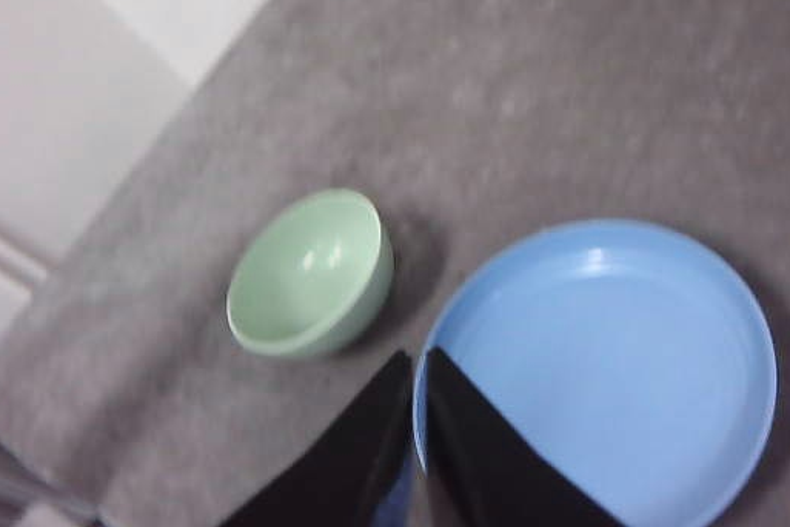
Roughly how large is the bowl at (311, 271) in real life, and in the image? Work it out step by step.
True size ≈ 13.3 cm
Edge pixels: (240, 344), (381, 220)
Size in the image = √((381 - 240)² + (344 - 220)²) = 188 px
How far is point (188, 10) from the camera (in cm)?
125.2
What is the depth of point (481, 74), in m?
0.63
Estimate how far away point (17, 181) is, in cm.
133.2
